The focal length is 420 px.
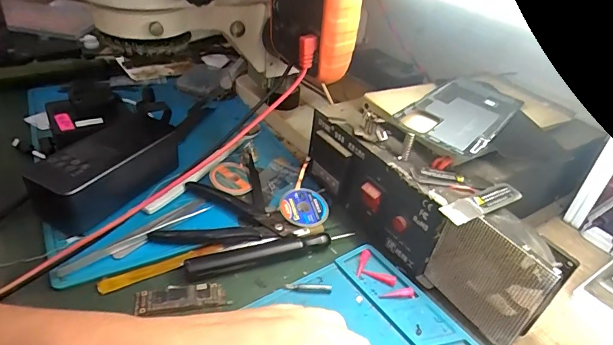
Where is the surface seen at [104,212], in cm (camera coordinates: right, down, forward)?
(-17.7, 3.5, 36.4)

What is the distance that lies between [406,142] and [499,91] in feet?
0.523

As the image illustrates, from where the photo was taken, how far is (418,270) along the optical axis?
1.113 ft

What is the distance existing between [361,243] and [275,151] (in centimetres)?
17.4

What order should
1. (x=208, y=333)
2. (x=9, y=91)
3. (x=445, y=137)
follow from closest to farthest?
(x=208, y=333) < (x=445, y=137) < (x=9, y=91)

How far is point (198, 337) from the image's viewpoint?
18.9 centimetres

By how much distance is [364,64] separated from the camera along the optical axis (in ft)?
2.037

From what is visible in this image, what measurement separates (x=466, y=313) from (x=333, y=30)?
0.777 feet

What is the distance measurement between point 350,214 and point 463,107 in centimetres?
14.2

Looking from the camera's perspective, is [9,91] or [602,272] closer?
[602,272]

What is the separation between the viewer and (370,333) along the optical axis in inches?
11.89

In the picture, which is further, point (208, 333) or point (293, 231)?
point (293, 231)

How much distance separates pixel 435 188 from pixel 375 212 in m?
0.065

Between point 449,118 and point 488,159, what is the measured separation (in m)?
0.047

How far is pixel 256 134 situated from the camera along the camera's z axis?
1.599 ft

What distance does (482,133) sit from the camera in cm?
34.5

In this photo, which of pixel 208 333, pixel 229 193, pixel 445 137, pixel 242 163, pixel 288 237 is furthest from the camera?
pixel 242 163

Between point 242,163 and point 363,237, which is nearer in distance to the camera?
point 363,237

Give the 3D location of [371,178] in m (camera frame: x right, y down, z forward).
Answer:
(0.055, 0.005, 0.349)

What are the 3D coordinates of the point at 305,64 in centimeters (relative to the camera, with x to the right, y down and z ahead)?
(-0.1, -8.2, 31.7)

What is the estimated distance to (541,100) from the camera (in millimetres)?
419

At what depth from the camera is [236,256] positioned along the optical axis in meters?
0.331

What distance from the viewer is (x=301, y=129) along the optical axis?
1.606 ft
